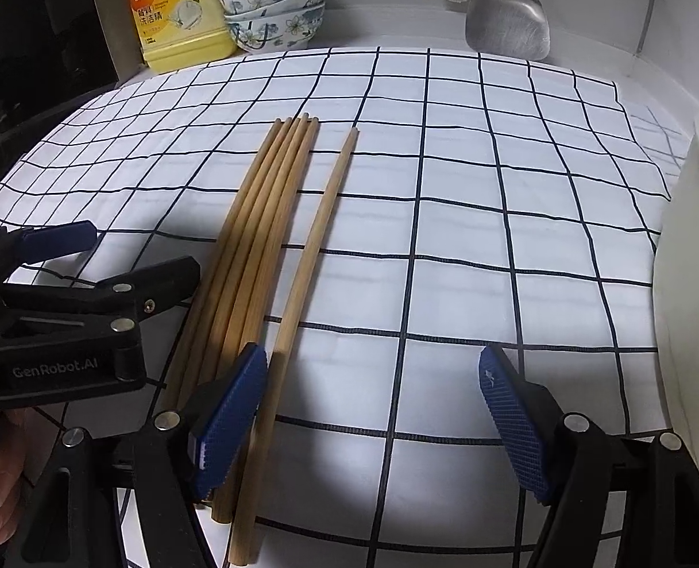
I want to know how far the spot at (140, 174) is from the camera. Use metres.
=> 0.216
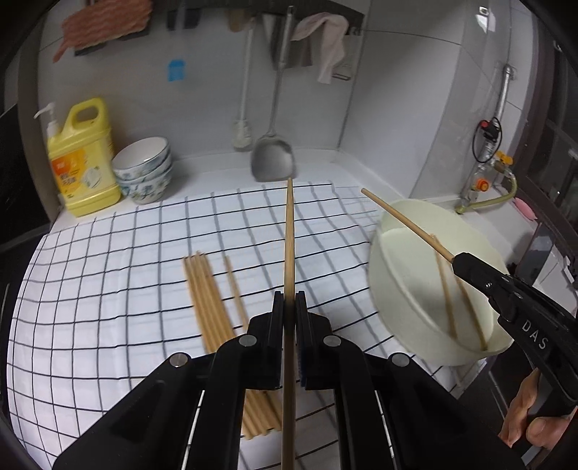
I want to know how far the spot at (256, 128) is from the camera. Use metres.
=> 0.441
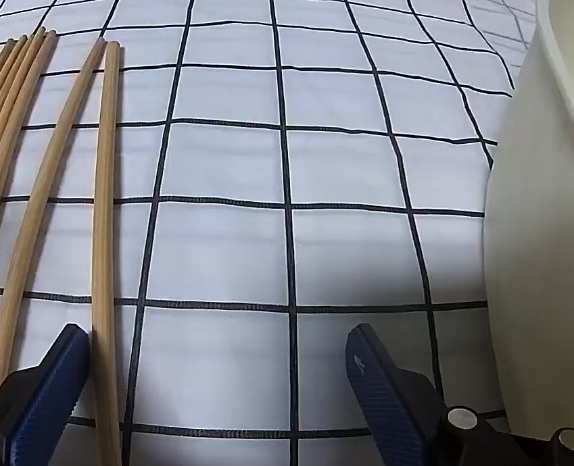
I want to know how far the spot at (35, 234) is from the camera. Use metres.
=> 0.126
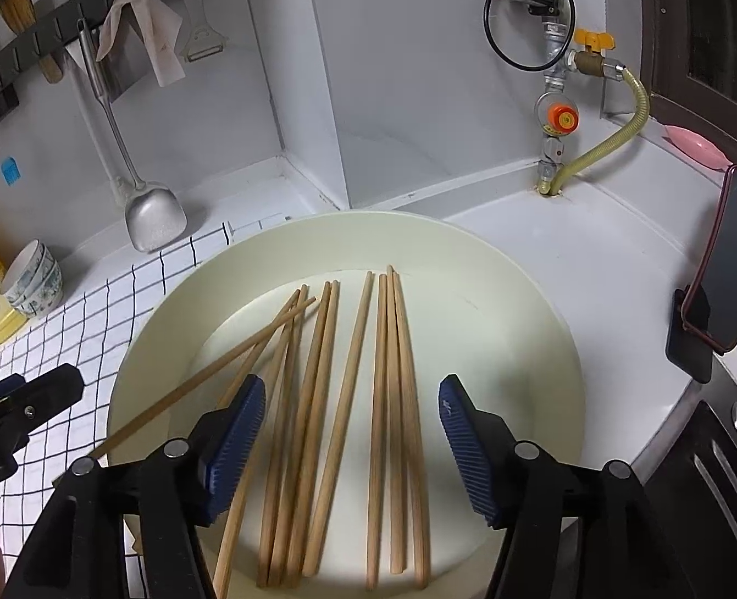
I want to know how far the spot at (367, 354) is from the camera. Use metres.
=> 0.242
